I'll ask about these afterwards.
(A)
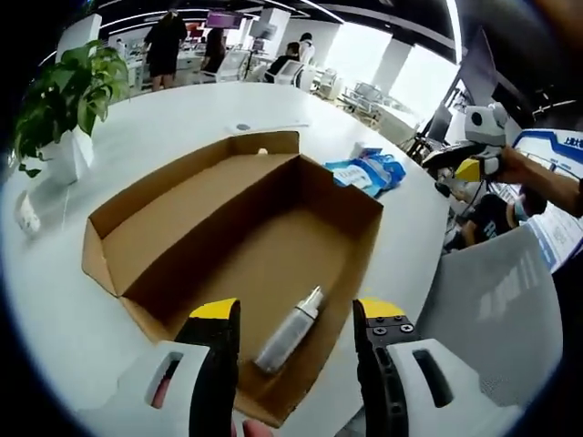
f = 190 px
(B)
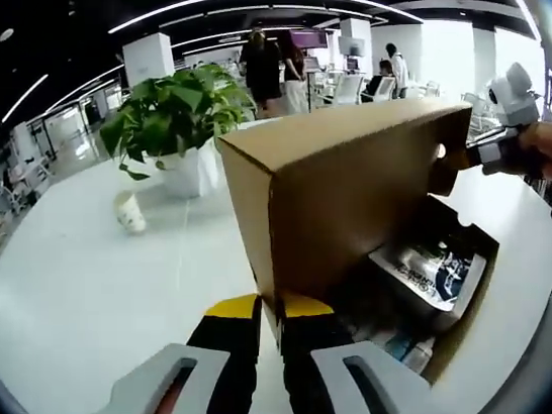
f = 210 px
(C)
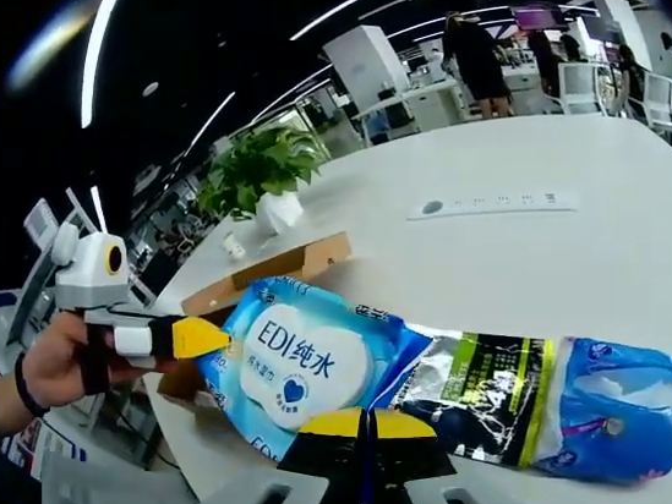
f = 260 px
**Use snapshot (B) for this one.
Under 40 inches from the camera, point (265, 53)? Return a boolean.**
false

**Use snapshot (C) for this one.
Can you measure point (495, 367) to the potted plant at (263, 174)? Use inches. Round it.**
Roughly 25 inches in a straight line.

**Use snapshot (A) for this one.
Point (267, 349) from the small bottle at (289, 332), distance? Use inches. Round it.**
I get 1 inch.

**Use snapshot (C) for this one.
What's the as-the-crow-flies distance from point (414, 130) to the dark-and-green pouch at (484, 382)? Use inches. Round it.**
They're about 186 inches apart.

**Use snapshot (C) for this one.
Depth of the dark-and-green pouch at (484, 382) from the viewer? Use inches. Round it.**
It's about 7 inches away.

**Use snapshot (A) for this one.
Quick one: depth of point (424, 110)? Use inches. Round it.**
Roughly 131 inches.

